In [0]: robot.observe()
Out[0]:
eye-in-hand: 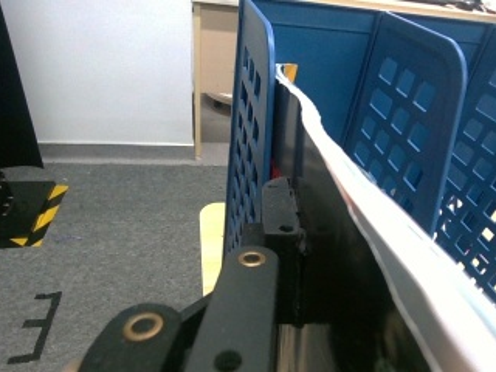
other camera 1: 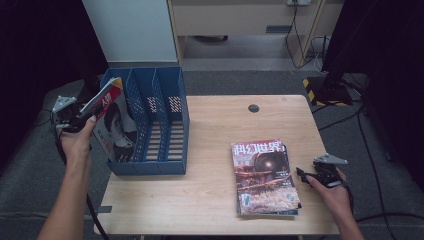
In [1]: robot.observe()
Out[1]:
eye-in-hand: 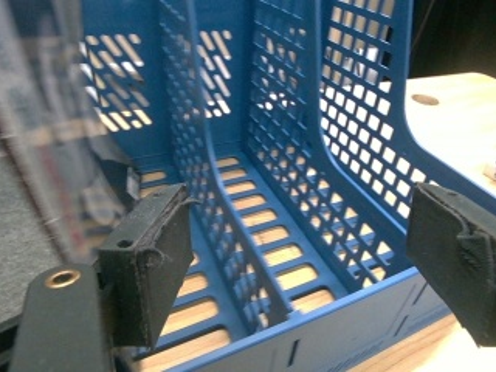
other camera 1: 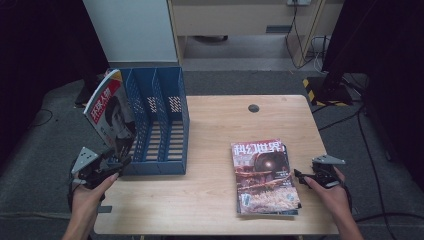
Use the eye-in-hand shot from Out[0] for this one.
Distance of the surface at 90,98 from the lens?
Approximately 1.39 metres.
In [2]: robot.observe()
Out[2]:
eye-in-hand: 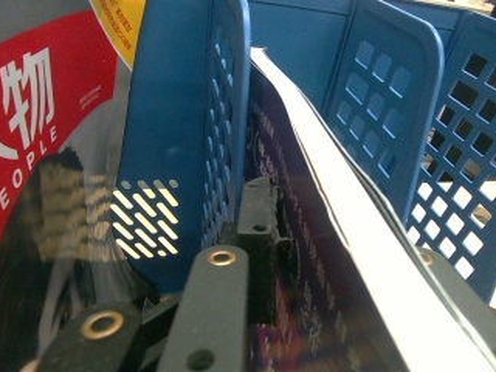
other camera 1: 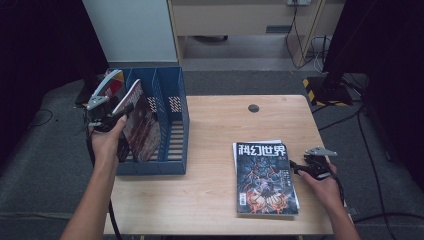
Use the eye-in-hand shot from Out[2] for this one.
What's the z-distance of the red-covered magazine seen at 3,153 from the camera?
Approximately 0.10 metres.
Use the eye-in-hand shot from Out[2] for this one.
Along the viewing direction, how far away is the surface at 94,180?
Approximately 0.19 metres.
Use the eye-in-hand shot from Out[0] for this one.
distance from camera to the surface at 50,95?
Approximately 1.36 metres.
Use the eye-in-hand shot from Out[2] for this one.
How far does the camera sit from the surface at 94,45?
Approximately 0.15 metres.
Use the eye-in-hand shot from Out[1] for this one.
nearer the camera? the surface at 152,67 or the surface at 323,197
The surface at 323,197.
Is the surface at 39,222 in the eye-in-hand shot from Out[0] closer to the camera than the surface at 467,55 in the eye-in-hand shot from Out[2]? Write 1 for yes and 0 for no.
0
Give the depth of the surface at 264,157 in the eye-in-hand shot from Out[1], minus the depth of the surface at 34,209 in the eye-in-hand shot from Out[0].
-0.91 metres.
